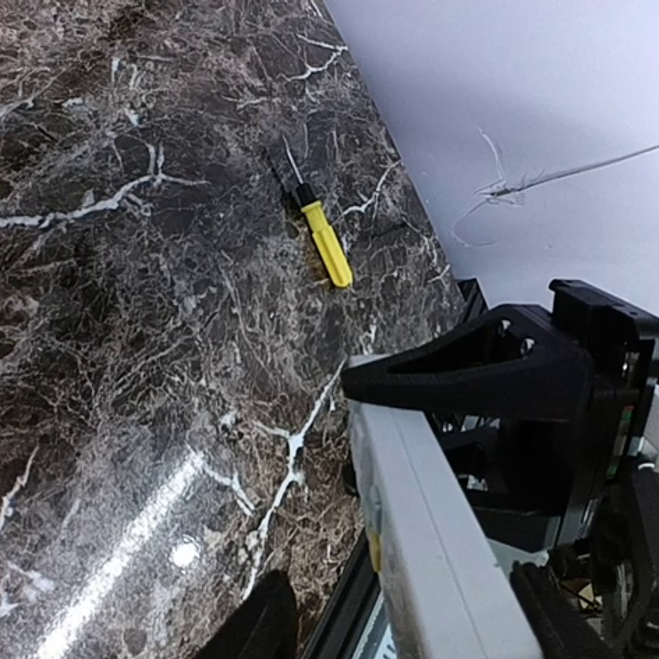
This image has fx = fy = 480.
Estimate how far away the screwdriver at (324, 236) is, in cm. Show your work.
True size ≈ 13.9 cm
Edge pixels: (285, 149), (346, 286)
Size in pixels = √((346 − 285)² + (286 − 149)²) = 150 px
Distance = focal length × true size ÷ size in pixels = 480 × 13.9 ÷ 150 = 44.5 cm
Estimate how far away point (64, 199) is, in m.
0.22
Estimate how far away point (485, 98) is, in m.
0.60
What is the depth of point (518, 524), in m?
0.16
